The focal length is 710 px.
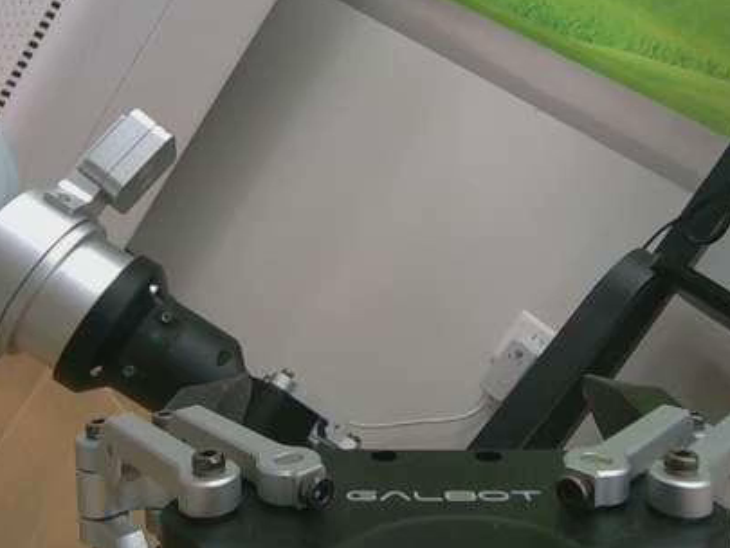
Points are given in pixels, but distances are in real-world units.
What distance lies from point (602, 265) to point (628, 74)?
0.273 metres

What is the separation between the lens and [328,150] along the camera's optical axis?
120.0cm

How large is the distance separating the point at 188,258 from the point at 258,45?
419 millimetres

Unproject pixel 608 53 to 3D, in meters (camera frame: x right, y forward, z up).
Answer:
(0.349, 0.982, 0.317)

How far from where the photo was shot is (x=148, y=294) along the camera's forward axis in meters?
0.317

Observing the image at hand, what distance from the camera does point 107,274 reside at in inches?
12.00

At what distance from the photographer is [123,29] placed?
882mm

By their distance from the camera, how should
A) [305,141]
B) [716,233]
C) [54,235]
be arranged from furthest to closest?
[305,141] > [716,233] > [54,235]

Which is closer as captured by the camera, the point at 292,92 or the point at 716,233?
the point at 716,233

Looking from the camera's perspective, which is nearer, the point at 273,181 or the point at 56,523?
the point at 56,523

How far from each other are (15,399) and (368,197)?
58.1 centimetres

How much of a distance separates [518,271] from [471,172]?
6.71 inches

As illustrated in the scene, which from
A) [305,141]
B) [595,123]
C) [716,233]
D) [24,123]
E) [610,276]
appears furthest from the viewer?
[305,141]

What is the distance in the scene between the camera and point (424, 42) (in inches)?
44.62

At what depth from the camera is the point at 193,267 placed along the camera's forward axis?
4.314 feet

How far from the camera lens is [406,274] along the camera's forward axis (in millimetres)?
1098

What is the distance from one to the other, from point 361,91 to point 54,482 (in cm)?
73.9

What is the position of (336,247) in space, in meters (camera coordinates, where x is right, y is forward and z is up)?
(-0.047, 1.169, 0.044)

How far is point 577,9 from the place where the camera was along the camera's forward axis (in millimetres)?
1011

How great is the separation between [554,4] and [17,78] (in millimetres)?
749

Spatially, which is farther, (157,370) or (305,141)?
(305,141)

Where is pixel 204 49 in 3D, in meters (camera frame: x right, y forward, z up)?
(-0.228, 0.992, 0.320)

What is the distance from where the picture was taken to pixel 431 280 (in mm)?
1077
